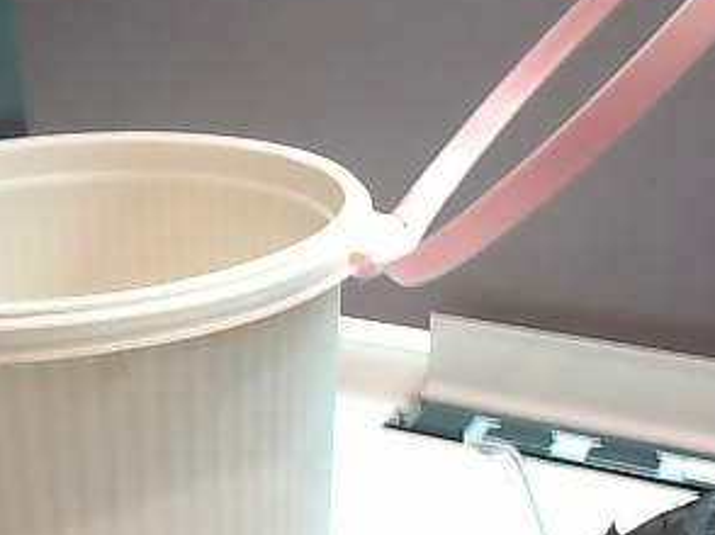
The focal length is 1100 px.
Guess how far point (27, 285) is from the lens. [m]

Depth: 0.580 m.

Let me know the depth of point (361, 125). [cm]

Close to 89.2 cm.

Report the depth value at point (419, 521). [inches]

Close to 28.2 in.

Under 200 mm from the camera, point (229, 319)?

Nope

